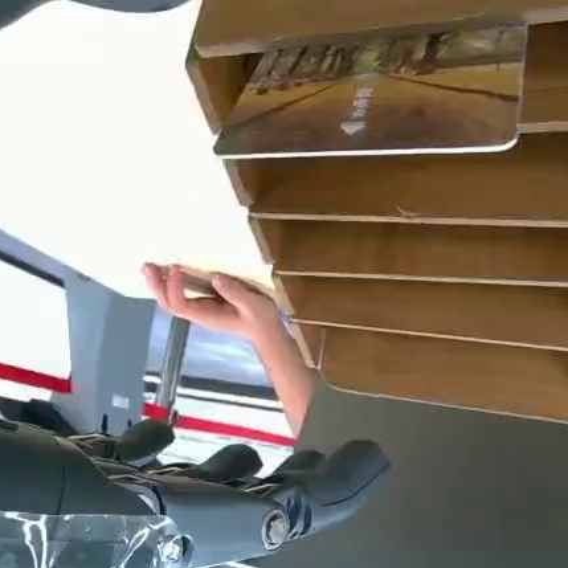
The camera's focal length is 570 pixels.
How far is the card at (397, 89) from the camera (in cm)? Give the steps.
Actual size ~ 5.4 cm
Edges: (240, 93), (521, 86)
Size in the image = sqrt((521 - 240)**2 + (93 - 86)**2) = 281 px
Distance = focal length * actual size / size in the image = 570 * 5.4 / 281 = 11.0 cm
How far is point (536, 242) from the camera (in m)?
0.16
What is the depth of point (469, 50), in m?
0.11
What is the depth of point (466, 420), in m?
0.30
